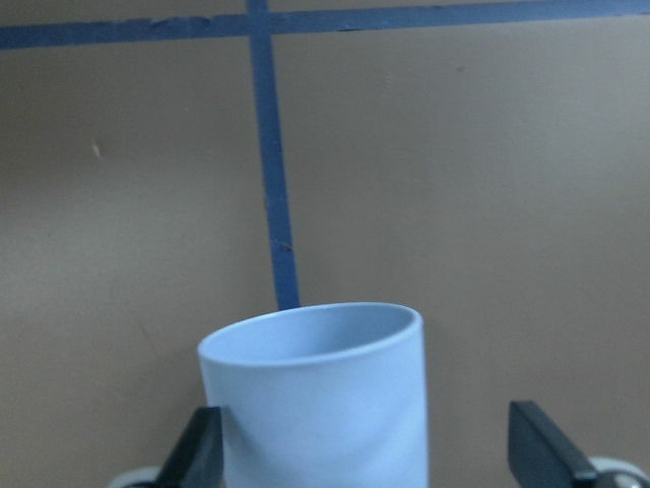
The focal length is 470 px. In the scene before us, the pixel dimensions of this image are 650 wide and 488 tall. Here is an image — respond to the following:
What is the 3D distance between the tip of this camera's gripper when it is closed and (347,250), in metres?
0.116

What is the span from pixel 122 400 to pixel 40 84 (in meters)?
0.172

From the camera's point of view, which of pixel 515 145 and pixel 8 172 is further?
pixel 515 145

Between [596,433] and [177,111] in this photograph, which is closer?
[177,111]

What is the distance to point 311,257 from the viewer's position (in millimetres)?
260

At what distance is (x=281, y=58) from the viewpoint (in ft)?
0.860

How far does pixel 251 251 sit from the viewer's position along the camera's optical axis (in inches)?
10.10

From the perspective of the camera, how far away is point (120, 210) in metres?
0.251

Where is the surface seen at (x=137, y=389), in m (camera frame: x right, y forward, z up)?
(-0.099, 0.248, -0.076)

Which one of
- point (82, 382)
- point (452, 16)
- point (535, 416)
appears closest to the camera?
point (535, 416)

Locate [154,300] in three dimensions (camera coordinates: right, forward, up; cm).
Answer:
(-9.1, 25.1, -2.9)

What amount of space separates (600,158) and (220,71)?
227mm

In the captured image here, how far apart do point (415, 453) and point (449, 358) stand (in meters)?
0.097

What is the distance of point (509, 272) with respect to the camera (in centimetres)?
27.3

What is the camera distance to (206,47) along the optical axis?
258 mm

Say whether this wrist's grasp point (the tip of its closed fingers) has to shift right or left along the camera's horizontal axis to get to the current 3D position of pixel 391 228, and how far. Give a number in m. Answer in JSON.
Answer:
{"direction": "right", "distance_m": 0.025}

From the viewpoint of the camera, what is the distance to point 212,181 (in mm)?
256

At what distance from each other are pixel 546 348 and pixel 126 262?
0.241 meters

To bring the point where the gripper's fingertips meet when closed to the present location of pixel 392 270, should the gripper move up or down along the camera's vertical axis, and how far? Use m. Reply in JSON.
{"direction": "up", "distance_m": 0.044}

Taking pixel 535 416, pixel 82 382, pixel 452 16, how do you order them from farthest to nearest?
pixel 452 16 → pixel 82 382 → pixel 535 416

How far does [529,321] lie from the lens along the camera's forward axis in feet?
0.898

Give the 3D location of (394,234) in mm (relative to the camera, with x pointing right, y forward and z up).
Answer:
(39, 266, 6)

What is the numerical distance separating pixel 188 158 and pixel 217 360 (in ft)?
0.441

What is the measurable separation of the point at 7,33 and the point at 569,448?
0.308 metres

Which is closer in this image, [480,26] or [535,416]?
[535,416]

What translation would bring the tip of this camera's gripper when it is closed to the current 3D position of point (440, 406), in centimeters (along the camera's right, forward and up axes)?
(5.2, 10.6, -3.3)

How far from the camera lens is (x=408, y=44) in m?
0.271
